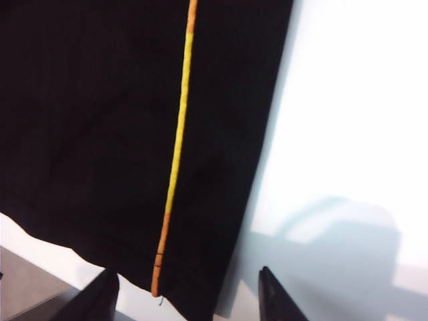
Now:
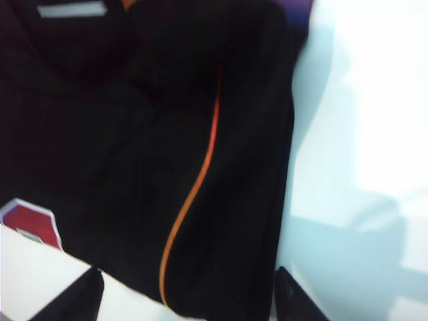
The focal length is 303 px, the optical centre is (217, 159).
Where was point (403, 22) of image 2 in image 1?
out of view
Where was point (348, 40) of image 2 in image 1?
out of view
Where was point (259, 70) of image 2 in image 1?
out of view
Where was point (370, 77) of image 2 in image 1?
out of view
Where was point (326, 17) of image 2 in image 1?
out of view
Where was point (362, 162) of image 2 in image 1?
out of view
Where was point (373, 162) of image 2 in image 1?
out of view
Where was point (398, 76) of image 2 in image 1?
out of view
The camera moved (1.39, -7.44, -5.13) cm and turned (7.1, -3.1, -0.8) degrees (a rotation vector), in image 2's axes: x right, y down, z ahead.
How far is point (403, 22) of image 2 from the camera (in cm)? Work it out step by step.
In image 1: out of view, so can't triangulate
Estimated depth ≈ 12.5 cm
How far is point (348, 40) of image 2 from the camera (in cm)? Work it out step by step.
In image 1: out of view, so can't triangulate
Estimated depth ≈ 13.5 cm
